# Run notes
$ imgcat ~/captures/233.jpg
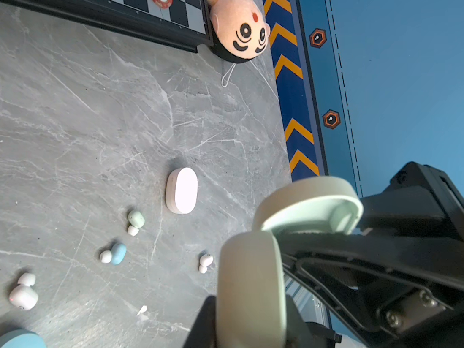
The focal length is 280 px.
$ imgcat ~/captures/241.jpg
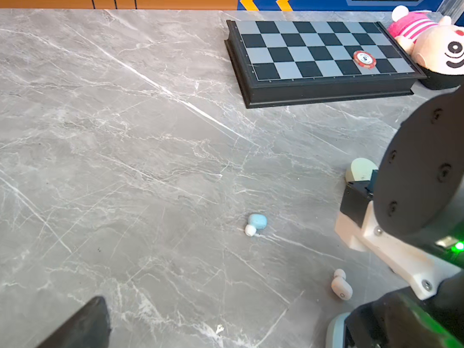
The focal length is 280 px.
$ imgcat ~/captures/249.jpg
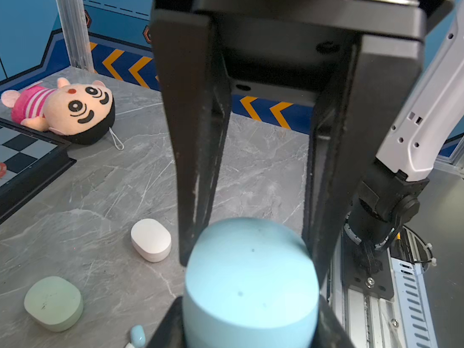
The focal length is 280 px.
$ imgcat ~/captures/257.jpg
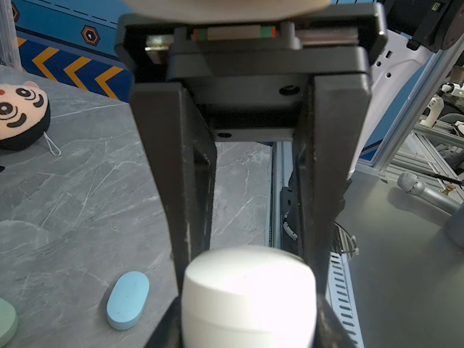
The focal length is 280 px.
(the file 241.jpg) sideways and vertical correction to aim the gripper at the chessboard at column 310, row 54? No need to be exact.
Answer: 11 cm to the right and 1 cm up
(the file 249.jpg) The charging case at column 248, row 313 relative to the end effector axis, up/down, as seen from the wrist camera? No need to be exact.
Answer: 2 cm up
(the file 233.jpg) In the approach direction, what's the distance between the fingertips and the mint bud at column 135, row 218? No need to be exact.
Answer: 21 cm
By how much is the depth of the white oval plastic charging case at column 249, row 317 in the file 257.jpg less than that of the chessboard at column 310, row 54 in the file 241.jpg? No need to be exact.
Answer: 40 cm
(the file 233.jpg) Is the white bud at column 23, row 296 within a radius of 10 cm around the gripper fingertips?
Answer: no
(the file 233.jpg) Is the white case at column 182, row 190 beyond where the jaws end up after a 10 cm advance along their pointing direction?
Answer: yes
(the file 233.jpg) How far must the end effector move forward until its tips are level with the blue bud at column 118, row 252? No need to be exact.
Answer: 17 cm
